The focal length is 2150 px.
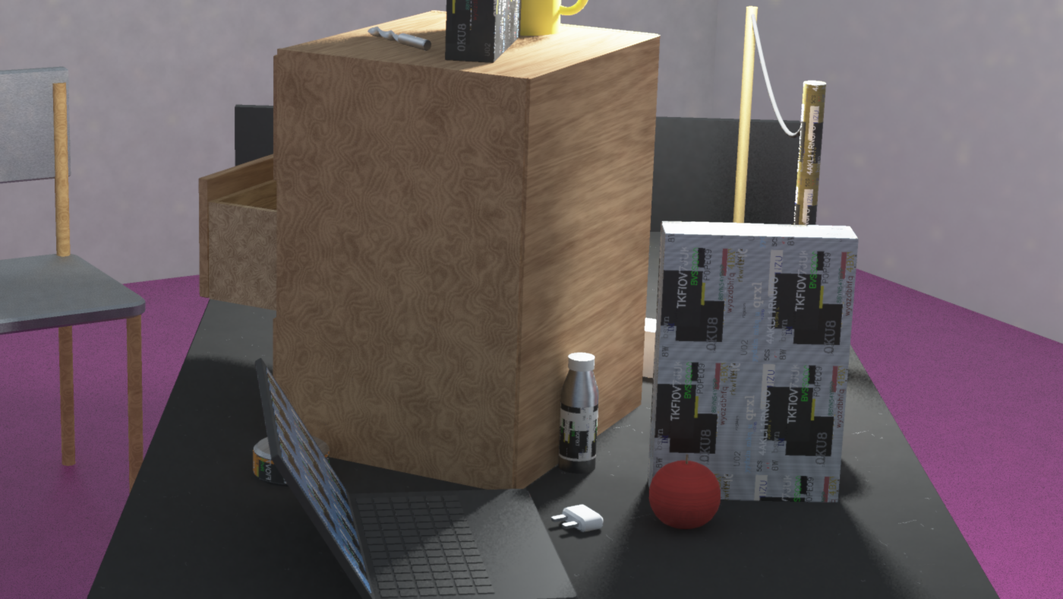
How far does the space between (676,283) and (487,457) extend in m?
0.292

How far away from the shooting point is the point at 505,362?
7.754 feet

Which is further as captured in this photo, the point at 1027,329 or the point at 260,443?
the point at 1027,329

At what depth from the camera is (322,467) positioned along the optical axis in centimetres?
225.8

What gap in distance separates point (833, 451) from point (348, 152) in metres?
0.633

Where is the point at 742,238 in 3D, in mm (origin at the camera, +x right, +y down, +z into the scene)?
(227, -66, 2323)

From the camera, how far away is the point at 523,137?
2.289 m

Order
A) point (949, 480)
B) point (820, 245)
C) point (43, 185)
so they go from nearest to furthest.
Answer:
point (820, 245), point (949, 480), point (43, 185)

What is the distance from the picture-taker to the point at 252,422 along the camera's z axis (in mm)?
2602

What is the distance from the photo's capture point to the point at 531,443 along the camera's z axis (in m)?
2.421

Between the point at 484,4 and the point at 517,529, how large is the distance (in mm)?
569

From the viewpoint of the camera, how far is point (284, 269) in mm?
2461

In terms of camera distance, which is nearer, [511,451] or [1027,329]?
[511,451]

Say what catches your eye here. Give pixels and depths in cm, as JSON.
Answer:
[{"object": "charger", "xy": [579, 518], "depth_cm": 229.8}, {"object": "box", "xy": [754, 356], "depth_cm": 236.0}]

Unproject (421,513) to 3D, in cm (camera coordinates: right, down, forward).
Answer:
(-11.7, 22.8, 230.0)

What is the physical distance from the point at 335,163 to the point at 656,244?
1.188 m

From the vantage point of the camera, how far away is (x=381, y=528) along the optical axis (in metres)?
2.258

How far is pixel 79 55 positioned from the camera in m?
5.716
